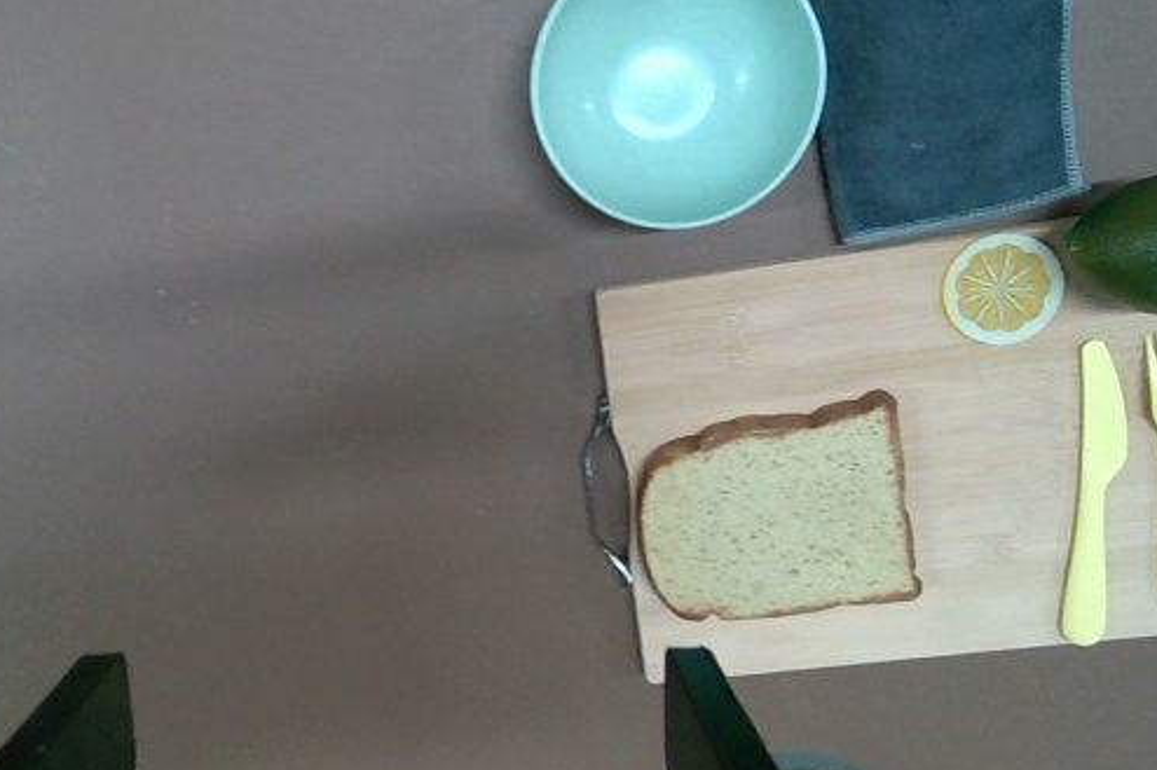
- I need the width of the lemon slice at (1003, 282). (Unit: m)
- 0.059 m
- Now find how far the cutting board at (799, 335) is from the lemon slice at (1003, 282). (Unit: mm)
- 103 mm
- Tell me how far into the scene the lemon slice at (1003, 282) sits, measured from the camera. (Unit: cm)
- 45.9 cm
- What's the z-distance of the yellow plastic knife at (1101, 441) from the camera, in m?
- 0.474 m
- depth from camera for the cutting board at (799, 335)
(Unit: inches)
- 18.8 in
